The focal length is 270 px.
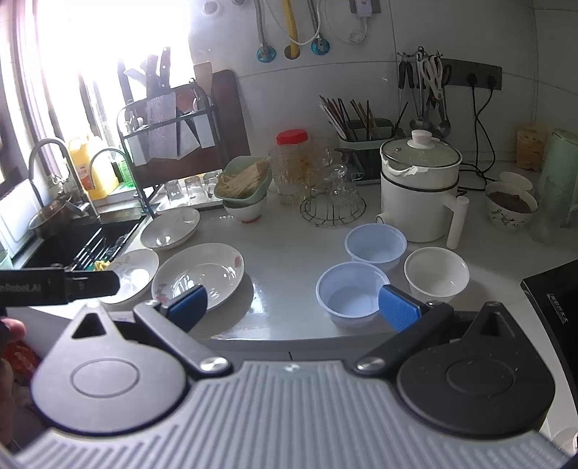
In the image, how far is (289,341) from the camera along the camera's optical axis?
0.393 m

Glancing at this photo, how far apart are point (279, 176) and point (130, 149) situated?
447 mm

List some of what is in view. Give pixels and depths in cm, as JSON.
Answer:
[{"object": "white ceramic bowl", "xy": [437, 271], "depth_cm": 44.3}, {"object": "rose-pattern plate", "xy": [198, 274], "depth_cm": 53.7}, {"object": "leaf-pattern plate", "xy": [132, 274], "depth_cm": 57.4}]

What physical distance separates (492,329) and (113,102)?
50.28 inches

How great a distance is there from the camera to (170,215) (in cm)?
73.7

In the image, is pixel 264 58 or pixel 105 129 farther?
pixel 105 129

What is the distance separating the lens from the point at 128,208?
2.972ft

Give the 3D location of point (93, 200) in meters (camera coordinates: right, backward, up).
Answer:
(-0.894, -0.947, 0.100)

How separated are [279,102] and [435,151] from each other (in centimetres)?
48.1

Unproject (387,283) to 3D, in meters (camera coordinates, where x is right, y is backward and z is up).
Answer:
(0.151, -0.407, -0.097)

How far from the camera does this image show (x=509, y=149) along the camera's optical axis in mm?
749

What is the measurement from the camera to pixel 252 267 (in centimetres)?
54.9

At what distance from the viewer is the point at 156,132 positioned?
63.7 cm

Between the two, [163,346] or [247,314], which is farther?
[247,314]

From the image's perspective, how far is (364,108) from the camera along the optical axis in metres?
0.733

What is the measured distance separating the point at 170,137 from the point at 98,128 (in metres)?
0.598

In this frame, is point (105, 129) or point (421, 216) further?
point (105, 129)

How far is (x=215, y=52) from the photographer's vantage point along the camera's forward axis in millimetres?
653
